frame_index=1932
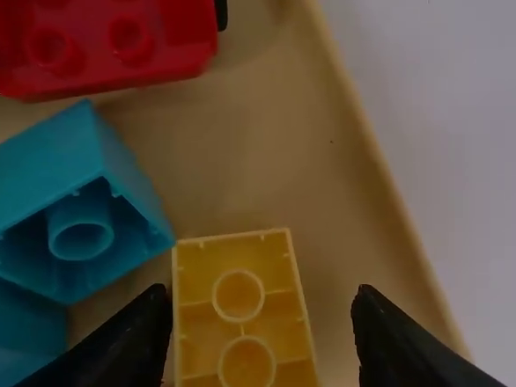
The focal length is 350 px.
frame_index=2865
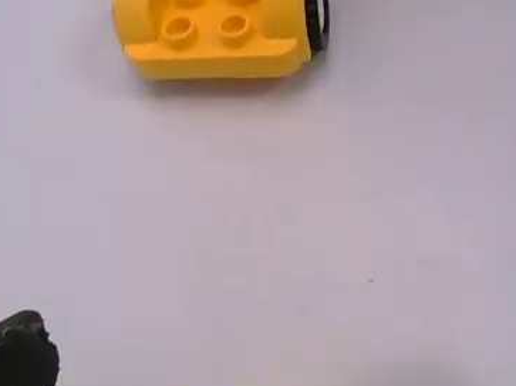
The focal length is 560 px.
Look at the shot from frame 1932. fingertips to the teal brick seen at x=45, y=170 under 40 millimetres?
no

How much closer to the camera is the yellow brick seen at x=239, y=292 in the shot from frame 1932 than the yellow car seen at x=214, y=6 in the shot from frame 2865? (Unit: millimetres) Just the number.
76

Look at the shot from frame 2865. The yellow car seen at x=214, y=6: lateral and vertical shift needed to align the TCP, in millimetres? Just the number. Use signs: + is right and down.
[-30, -36]

